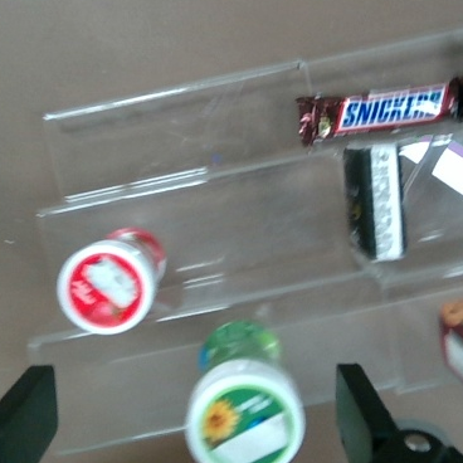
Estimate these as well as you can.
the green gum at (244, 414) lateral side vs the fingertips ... right
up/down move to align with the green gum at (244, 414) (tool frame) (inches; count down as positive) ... 2.2
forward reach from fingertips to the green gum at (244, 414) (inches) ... 2.6
